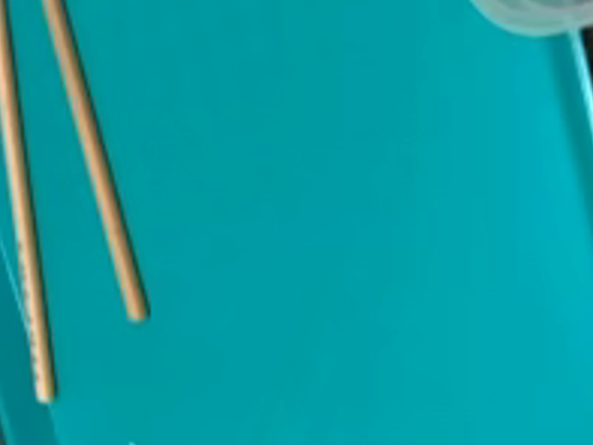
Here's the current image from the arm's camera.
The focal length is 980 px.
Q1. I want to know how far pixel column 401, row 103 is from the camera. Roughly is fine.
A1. 35cm

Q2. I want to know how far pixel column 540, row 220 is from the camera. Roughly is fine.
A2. 33cm

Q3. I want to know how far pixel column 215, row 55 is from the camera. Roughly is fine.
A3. 39cm

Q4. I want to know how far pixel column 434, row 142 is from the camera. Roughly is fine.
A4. 34cm

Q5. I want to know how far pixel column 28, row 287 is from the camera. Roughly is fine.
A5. 46cm

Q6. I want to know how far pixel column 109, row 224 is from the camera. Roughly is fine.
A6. 43cm

